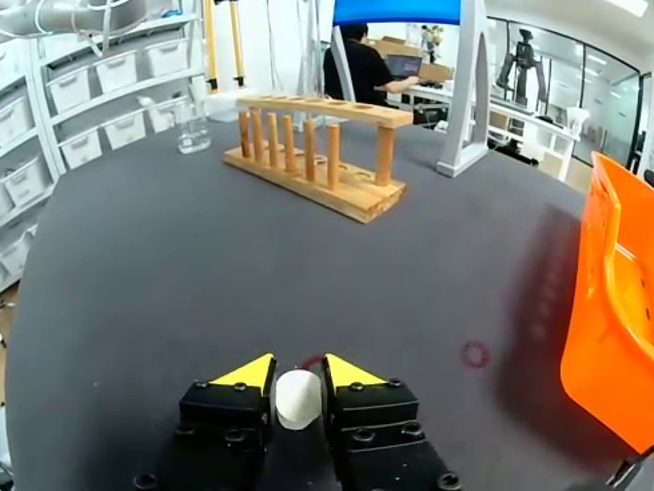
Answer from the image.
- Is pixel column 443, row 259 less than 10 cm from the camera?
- No
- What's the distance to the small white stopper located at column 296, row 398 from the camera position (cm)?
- 8.6 cm
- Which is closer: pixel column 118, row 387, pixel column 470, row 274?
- Pixel column 118, row 387
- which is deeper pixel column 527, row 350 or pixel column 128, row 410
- Pixel column 527, row 350
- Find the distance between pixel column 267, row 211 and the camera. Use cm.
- 25.3 cm
